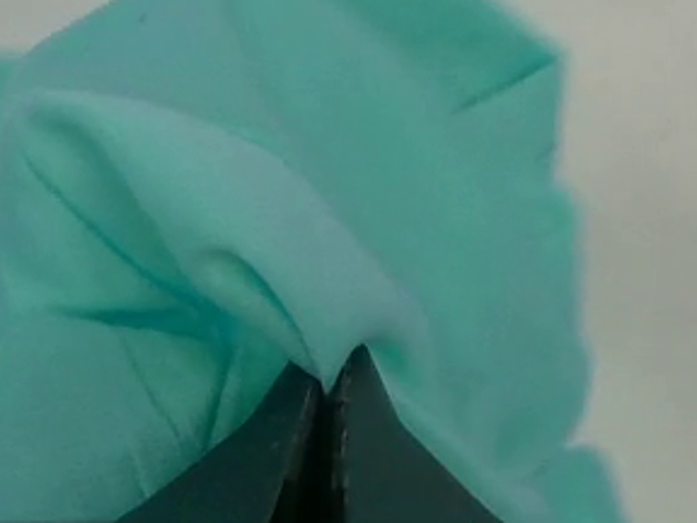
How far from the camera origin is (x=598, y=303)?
0.338 m

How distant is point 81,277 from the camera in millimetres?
178

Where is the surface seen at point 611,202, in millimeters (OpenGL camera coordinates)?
(96, 22, -340)

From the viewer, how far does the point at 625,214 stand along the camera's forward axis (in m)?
0.341

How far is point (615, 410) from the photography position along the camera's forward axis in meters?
0.338

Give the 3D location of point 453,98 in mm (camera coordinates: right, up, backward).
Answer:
(37, 57, -326)

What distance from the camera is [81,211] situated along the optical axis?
7.23 inches

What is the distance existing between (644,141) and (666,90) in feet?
0.070

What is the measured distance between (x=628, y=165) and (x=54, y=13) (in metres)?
0.206

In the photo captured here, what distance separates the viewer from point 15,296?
7.05 inches

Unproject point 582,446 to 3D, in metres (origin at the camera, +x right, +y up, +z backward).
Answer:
(0.083, -0.066, -0.332)

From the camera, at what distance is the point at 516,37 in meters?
0.330

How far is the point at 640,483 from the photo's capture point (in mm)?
338

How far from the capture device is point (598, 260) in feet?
1.111
